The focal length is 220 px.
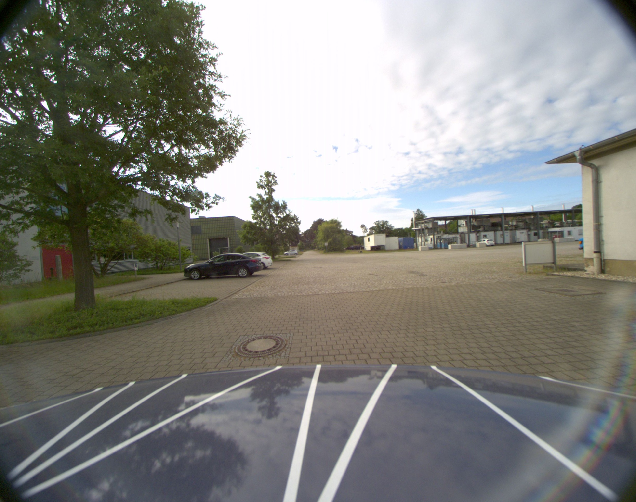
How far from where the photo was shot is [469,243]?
160 feet

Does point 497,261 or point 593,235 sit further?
point 497,261

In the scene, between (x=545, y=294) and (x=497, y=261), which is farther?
(x=497, y=261)

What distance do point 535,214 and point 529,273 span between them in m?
60.6

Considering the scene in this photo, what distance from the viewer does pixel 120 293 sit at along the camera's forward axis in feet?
31.2

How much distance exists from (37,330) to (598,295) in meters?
13.2

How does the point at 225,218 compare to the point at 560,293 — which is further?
the point at 225,218

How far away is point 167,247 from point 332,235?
48.1 metres

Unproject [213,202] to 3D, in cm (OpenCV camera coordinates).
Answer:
(-409, -197, 860)

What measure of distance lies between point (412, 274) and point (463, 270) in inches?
118

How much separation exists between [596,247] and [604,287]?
173cm

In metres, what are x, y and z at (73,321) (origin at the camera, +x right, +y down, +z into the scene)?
(-5.49, 1.52, 4.99)

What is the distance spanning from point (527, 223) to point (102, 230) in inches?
2865

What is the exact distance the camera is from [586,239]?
772 centimetres

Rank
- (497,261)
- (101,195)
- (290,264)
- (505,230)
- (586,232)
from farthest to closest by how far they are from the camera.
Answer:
(505,230), (290,264), (497,261), (586,232), (101,195)

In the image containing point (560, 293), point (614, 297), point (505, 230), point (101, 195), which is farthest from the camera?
point (505, 230)

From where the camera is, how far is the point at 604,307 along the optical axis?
496 cm

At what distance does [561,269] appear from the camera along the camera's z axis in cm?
918

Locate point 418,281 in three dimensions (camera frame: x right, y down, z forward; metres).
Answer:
(4.23, 1.20, 9.53)

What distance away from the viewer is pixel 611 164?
697cm

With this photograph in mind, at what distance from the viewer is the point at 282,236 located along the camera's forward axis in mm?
32346

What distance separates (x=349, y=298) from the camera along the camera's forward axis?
23.4 feet

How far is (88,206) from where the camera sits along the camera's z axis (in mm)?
5586
